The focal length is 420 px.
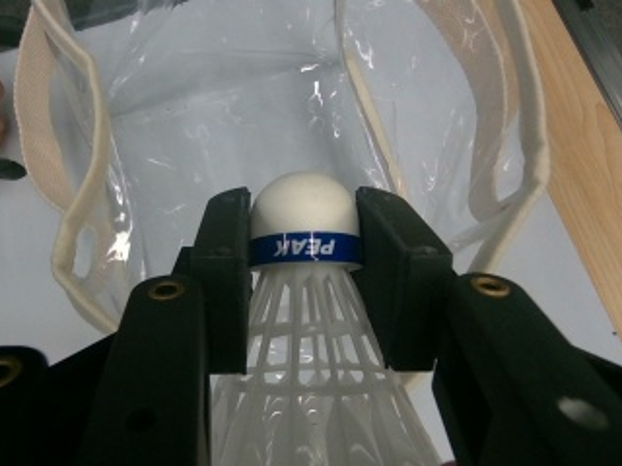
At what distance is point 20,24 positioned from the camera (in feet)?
0.894

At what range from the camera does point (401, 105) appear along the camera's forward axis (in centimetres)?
37.7

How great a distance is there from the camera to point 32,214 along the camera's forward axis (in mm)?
344

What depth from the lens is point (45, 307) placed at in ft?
1.076

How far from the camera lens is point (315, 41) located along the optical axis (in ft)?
1.272

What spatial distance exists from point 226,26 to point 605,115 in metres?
0.357

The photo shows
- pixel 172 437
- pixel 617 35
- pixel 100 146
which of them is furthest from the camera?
pixel 617 35

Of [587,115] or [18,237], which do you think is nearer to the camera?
[18,237]

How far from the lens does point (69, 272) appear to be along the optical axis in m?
0.133

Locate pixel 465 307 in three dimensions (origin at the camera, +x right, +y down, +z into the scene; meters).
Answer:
(0.027, 0.013, 0.077)

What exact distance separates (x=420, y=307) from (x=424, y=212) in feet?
0.925

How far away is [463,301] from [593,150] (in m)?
0.402

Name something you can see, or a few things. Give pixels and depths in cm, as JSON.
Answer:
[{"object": "white shuttlecock", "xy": [306, 220], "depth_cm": 9.8}]

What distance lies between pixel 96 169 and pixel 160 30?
0.965 feet

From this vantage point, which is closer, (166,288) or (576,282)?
(166,288)

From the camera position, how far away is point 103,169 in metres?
0.150

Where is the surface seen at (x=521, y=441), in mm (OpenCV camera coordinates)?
(27, 27, 57)

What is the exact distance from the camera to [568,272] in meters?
0.355
